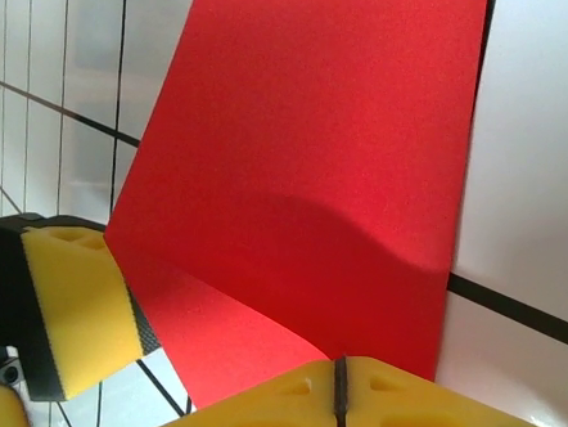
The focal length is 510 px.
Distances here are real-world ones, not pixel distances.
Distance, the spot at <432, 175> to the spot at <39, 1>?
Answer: About 14.7 inches.
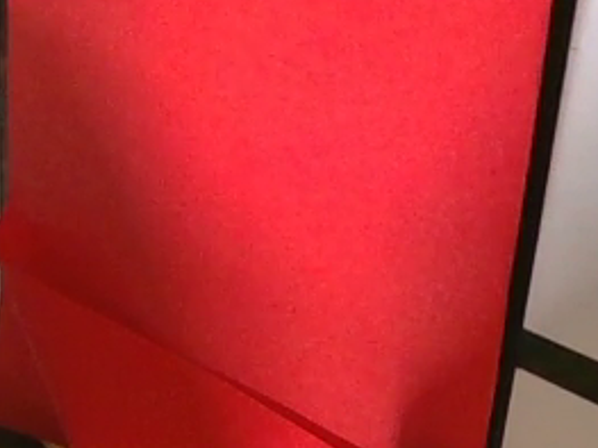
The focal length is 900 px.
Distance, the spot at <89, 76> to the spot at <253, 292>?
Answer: About 1.7 inches.
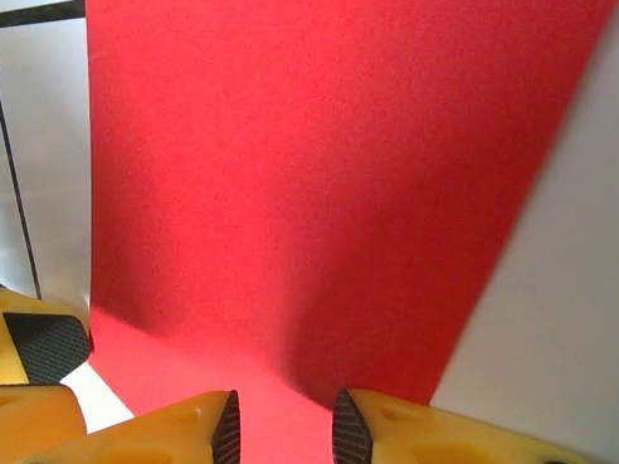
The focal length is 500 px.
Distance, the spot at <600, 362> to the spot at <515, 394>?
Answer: About 0.5 inches.
